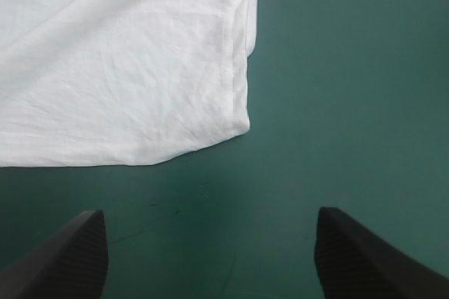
tool tip to the T-shirt near x=113, y=71, distance please
In inches, please. Digits only.
Answer:
8.2
